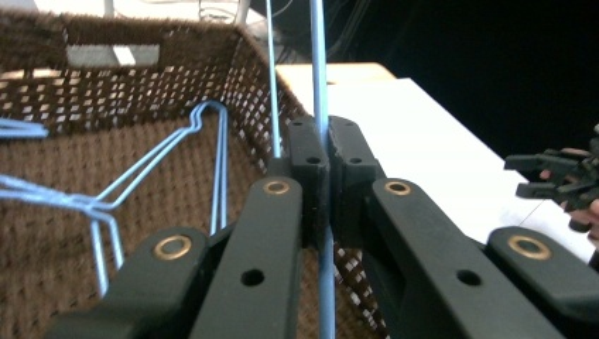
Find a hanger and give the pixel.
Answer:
(319, 64)

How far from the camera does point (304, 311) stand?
0.907ft

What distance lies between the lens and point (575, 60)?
0.941m

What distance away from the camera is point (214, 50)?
35.6 centimetres

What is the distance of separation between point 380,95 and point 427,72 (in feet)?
2.805

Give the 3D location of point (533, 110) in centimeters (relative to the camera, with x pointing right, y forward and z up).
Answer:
(79.5, 103.3, 20.0)

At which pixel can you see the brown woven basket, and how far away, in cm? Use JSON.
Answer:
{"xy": [126, 106], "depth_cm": 34.3}

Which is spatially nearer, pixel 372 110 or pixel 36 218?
pixel 36 218

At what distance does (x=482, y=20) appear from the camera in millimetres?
1158

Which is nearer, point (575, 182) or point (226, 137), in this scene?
point (226, 137)

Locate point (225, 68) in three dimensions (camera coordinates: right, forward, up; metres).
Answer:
(-0.093, 0.383, 0.127)

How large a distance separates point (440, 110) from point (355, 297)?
0.561m

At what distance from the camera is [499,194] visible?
0.554 meters

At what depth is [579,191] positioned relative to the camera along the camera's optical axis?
15.75 inches

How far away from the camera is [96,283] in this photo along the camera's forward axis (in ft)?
0.766

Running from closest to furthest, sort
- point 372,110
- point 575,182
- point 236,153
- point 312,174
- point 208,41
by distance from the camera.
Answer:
1. point 312,174
2. point 208,41
3. point 236,153
4. point 575,182
5. point 372,110

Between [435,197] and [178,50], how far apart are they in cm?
41.3

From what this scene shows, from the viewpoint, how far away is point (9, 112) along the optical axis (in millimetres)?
279

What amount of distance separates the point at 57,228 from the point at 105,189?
0.159 ft
